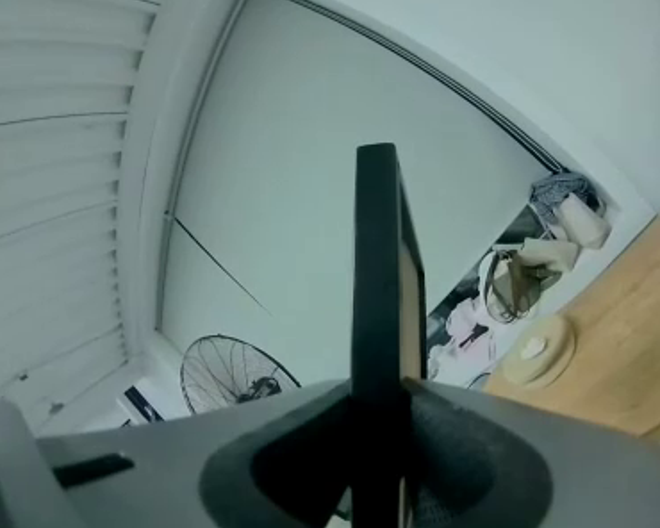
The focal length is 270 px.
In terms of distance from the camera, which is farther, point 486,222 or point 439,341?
point 439,341

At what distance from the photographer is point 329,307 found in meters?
1.632

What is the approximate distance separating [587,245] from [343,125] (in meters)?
1.195

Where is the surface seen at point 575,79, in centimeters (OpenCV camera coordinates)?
(77.7, -61.7, 53.9)

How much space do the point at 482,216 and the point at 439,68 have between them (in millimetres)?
695

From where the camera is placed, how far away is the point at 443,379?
1275 mm

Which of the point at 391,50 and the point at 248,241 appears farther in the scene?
the point at 248,241

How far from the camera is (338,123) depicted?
1.223 metres

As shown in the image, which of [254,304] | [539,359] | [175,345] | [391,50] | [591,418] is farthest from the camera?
[175,345]

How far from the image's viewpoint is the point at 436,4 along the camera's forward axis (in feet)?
2.169

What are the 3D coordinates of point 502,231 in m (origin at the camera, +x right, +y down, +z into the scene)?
(0.799, -0.153, 1.084)

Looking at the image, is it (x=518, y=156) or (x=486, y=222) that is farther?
(x=486, y=222)

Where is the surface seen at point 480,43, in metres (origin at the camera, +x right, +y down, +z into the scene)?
(0.478, -0.755, 0.651)

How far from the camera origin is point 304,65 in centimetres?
118.6

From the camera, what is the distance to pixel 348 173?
4.228 feet

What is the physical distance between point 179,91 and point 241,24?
1.805ft

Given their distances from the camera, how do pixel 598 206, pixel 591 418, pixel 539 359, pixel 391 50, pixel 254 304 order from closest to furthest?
pixel 591 418 < pixel 539 359 < pixel 598 206 < pixel 391 50 < pixel 254 304

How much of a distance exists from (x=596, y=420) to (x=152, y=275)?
306.8 cm

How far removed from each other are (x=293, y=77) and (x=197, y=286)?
5.816 ft

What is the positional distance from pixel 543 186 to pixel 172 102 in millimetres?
2059

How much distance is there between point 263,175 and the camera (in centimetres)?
151.4

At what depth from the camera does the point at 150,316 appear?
283.6 cm

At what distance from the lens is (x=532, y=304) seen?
2.935 ft
